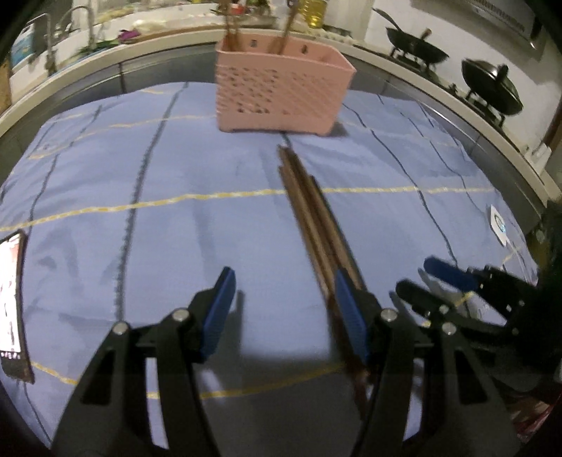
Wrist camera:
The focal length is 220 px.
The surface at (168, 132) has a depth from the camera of 0.223 metres.
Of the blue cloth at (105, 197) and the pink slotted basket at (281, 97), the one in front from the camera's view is the blue cloth.
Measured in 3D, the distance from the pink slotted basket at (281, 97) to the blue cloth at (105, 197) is 0.215 metres.
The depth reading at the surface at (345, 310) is 0.093 metres.
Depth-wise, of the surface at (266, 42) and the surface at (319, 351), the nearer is the surface at (319, 351).
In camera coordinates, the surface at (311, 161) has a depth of 0.235 metres.
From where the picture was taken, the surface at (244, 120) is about 0.235 metres away.
